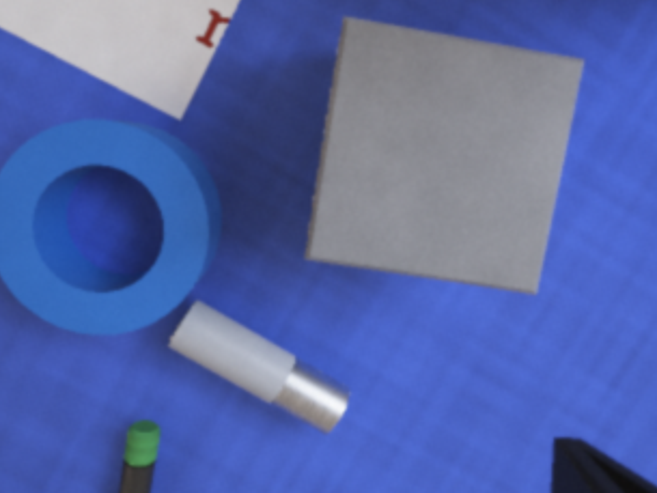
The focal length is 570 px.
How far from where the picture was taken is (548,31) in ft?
0.502

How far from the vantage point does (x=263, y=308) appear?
16.8cm

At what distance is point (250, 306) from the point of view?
0.167 meters

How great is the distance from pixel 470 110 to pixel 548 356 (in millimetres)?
93

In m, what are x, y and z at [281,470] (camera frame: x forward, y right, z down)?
(0.177, -0.014, 0.066)

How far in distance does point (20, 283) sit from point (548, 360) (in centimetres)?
14.6

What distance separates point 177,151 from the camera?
0.143m

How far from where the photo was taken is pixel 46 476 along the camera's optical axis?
177 millimetres

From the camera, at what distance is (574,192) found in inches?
6.38

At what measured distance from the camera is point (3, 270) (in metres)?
0.145

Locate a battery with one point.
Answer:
(261, 367)

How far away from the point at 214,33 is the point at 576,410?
15.2cm

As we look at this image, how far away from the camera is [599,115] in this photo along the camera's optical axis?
15.8 centimetres

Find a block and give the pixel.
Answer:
(442,156)

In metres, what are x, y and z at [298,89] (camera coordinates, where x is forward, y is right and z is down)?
(0.156, -0.008, -0.044)
